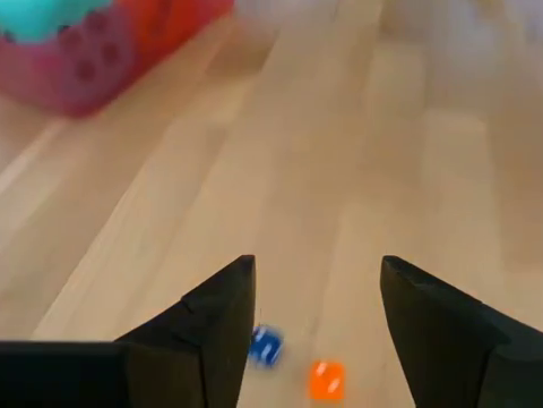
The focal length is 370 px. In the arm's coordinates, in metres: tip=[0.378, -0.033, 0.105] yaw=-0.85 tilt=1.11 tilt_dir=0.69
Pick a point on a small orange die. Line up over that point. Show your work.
Small orange die: pixel (327, 370)
Going straight down, the gripper lands at: (289, 385)
Offset right in the picture ≈ 0.019 m
Offset up in the picture ≈ 0.007 m
Picture right, in the arm's axes = (cos(yaw), sin(yaw)) = (cos(-0.85), sin(-0.85)) = (0.660, -0.751)
Picture up, in the arm's axes = (-sin(yaw), cos(yaw)) = (0.751, 0.660)
Move = offset right × picture right + offset up × picture up = 0.019 × (0.660, -0.751) + 0.007 × (0.751, 0.660) = (0.018, -0.010) m
New position = tip + move = (0.378, -0.033) + (0.018, -0.010) = (0.396, -0.043) m
Distance to move = √(0.018² + (-0.010)²) = 0.021 m
Lined up before the move (within 0.02 m)? 0.021 ≥ 0.02, so no
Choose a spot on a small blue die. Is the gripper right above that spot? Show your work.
Small blue die: pixel (267, 340)
Going straight down, the gripper lands at: (289, 385)
Offset right in the picture ≈ -0.012 m
Offset up in the picture ≈ 0.020 m
Picture right, in the arm's axes = (cos(yaw), sin(yaw)) = (cos(-0.85), sin(-0.85)) = (0.660, -0.751)
Picture up, in the arm's axes = (-sin(yaw), cos(yaw)) = (0.751, 0.660)
Move = offset right × picture right + offset up × picture up = -0.012 × (0.660, -0.751) + 0.020 × (0.751, 0.660) = (0.007, 0.022) m
New position = tip + move = (0.378, -0.033) + (0.007, 0.022) = (0.385, -0.011) m
Distance to move = √(0.007² + 0.022²) = 0.023 m
Lined up (within 0.02 m)? 0.023 ≥ 0.02, so no
